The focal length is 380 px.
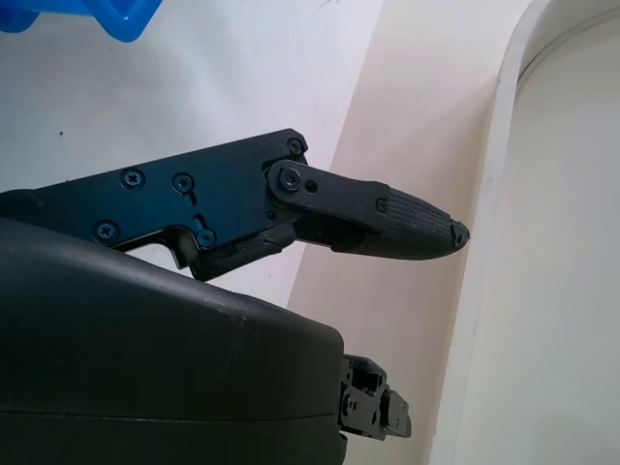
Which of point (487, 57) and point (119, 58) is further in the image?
point (487, 57)

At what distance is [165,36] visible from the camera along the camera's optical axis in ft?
0.901

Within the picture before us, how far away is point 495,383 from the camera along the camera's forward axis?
85.7 centimetres

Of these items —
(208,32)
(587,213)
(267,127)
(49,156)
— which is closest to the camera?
(49,156)

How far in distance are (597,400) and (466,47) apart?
0.965 meters

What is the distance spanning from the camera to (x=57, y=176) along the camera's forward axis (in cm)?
21.4

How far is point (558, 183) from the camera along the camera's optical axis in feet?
3.118

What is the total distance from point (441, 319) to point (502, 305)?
0.148m

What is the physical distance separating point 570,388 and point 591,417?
61mm

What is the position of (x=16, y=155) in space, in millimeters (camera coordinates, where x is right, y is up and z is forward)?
(-152, 40, 191)

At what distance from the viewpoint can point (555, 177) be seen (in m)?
0.956

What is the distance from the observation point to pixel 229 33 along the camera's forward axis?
13.76 inches

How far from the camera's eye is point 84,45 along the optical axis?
0.707 ft

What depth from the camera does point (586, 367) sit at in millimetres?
815

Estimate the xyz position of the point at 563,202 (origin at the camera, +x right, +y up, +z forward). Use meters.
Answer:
(0.605, 0.076, 0.932)

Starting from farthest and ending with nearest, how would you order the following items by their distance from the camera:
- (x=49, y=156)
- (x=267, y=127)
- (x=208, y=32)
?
1. (x=267, y=127)
2. (x=208, y=32)
3. (x=49, y=156)

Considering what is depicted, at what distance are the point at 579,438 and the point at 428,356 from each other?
13.07 inches

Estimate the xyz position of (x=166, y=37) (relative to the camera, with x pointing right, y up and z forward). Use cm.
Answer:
(-11.1, 14.4, 27.6)

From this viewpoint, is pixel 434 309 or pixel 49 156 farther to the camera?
pixel 434 309

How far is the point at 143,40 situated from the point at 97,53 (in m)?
0.042

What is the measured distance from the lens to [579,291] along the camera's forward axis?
33.96 inches

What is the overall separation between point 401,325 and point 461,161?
1.590 feet

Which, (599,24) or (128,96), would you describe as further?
(599,24)
